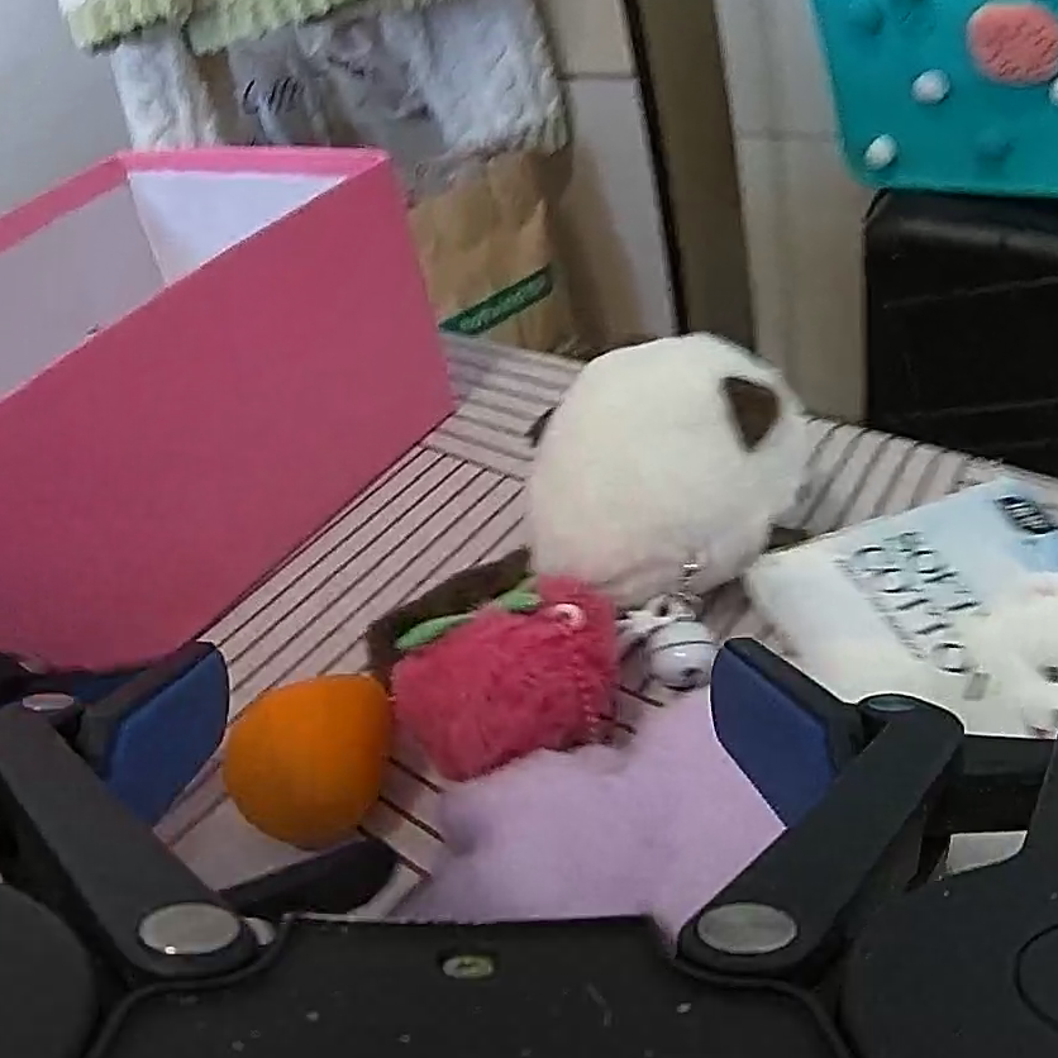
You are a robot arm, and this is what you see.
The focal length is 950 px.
Imagine someone sliding the box @ (60, 443) over to the plush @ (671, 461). Right or left, in the image? right
is a 40 mm opening between the fingers wide enough for the plush? (Y/N) N
